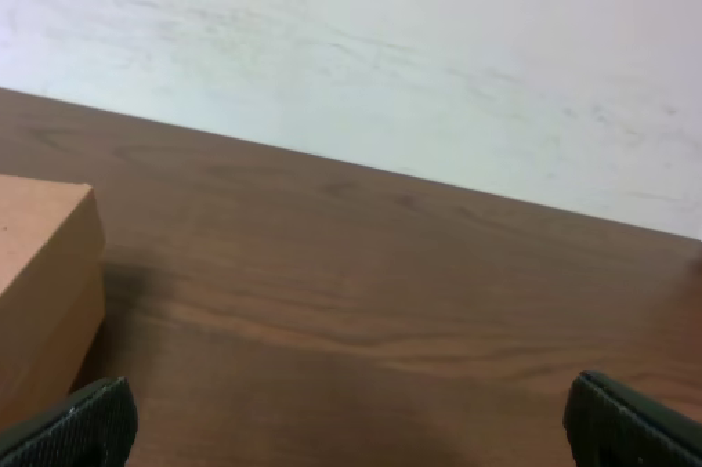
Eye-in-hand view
Operator: If the end effector travels 0.17 m straight along where it's pointed, does it stop short of the pale cardboard located at (4,230)? (Y/N)
Robot: N.
Operator: L/R offset to the pale cardboard located at (4,230) from the tips? (in m)
Robot: left: 0.153
